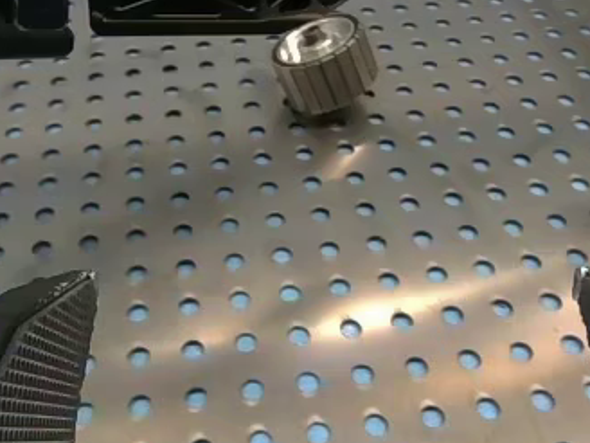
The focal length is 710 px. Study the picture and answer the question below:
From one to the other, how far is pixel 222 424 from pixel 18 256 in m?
0.088

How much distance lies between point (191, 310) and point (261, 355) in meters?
0.027

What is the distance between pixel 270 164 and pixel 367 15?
0.115 metres

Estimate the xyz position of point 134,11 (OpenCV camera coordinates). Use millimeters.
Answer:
(-37, -48, 160)

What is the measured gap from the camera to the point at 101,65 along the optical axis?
0.982ft

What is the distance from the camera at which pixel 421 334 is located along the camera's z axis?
0.682ft

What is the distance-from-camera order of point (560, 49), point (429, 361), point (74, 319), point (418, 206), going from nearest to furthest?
point (74, 319), point (429, 361), point (418, 206), point (560, 49)

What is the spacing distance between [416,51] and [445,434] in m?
0.174

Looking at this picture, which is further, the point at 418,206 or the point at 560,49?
the point at 560,49

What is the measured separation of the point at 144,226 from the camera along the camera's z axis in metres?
0.233

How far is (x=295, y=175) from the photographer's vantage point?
0.822 feet

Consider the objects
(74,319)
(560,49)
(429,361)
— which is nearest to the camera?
(74,319)

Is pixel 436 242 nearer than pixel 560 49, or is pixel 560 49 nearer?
pixel 436 242

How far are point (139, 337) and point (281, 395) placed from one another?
4.5cm

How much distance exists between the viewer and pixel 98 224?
23.4 cm

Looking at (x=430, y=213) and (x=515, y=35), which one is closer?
(x=430, y=213)

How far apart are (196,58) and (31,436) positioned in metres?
0.245

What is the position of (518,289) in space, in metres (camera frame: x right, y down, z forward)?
(0.068, 0.020, 0.220)

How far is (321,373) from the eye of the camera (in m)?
0.198

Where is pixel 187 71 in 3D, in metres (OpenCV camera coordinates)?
(-0.045, -0.063, 0.296)

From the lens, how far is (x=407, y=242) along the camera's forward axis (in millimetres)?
231

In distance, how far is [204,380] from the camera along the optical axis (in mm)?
195

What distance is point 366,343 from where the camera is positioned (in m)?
0.205
